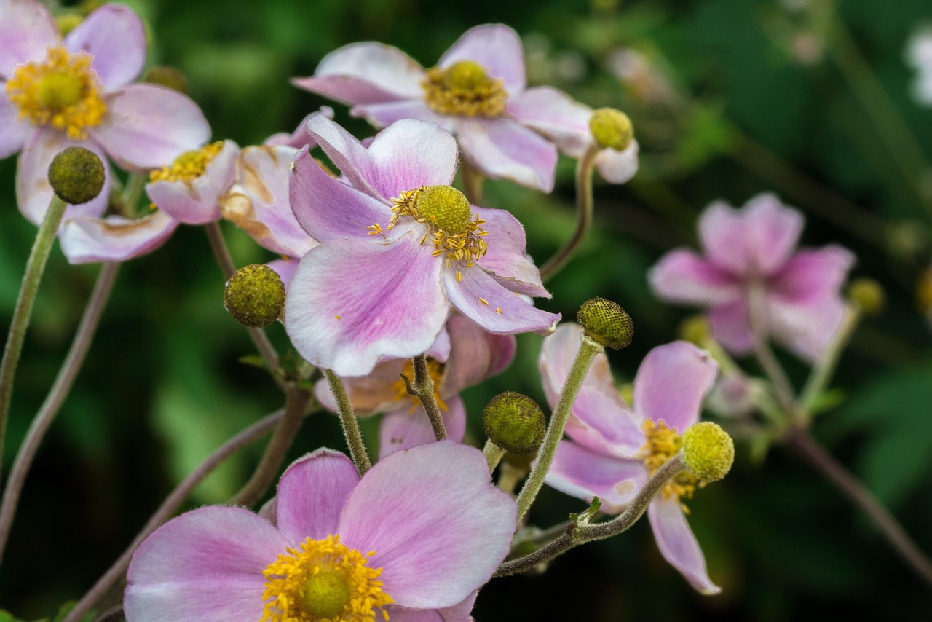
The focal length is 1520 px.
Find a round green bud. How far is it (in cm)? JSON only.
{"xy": [255, 296], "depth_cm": 26.3}
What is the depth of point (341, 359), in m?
0.261
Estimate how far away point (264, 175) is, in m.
0.308
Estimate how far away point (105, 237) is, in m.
0.317
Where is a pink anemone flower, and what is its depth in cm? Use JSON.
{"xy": [399, 252], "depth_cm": 29.1}
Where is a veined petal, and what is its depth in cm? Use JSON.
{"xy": [429, 522], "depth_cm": 27.0}
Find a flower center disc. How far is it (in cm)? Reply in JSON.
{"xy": [58, 92], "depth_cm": 35.4}
